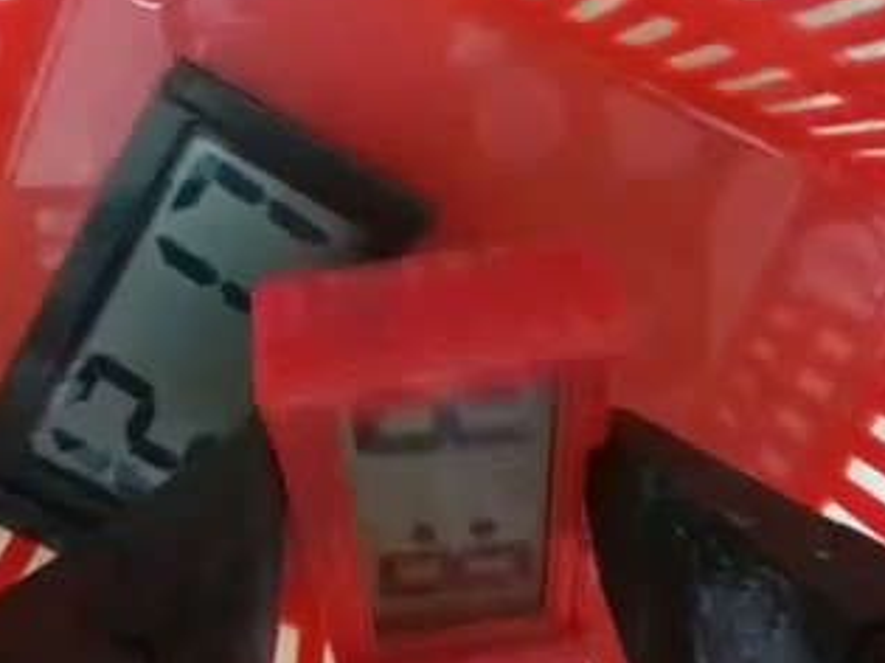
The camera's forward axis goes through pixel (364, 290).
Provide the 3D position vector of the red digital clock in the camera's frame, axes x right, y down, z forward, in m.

[0.007, 0.006, 0.086]

